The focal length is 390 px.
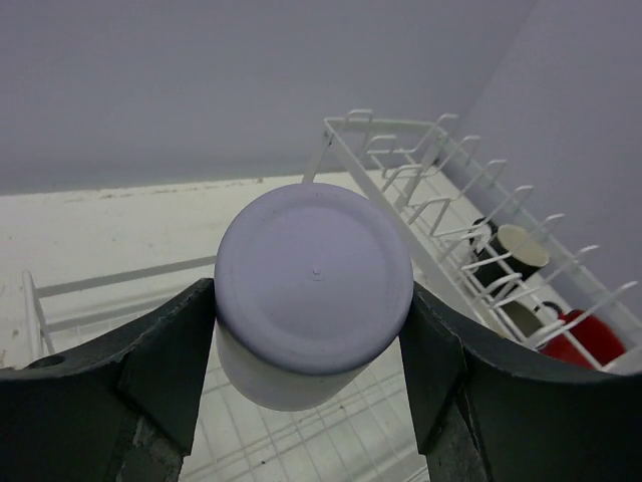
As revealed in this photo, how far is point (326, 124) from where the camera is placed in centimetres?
34.7

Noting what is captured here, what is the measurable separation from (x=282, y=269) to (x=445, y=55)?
732 mm

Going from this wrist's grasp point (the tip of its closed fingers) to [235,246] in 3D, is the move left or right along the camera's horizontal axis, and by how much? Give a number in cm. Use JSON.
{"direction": "left", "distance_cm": 1.9}

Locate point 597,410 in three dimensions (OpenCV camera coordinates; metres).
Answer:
(0.033, 0.020, 0.047)

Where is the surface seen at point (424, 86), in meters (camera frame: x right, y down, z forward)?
(0.186, -0.301, 0.744)

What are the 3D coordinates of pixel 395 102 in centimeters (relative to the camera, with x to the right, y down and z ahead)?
(13.0, -26.8, 74.0)

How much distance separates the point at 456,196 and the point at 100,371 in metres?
0.85

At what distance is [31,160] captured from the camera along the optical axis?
0.50m

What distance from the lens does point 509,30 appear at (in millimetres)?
741

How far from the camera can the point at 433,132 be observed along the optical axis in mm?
425

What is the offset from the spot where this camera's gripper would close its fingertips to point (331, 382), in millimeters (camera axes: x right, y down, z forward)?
(9, 16, -33)

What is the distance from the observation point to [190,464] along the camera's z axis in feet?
1.15

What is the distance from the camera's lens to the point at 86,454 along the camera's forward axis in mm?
68

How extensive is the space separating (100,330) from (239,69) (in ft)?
1.25

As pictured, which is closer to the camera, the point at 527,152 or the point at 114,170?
the point at 114,170

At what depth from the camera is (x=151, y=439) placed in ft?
0.30

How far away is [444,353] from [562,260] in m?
0.30

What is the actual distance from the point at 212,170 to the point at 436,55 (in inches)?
17.66

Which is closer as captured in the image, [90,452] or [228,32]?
[90,452]

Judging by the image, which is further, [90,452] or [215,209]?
[215,209]

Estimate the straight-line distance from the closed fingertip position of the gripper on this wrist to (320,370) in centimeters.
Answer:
4.5

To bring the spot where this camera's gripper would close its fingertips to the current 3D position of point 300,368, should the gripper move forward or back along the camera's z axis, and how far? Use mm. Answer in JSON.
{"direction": "back", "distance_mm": 44}

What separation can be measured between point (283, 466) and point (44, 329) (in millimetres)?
252

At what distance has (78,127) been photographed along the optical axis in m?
0.50

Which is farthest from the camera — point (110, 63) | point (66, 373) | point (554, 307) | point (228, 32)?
point (554, 307)

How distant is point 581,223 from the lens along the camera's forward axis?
0.72 meters

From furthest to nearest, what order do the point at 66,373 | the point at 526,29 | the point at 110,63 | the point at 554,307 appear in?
the point at 526,29
the point at 554,307
the point at 110,63
the point at 66,373
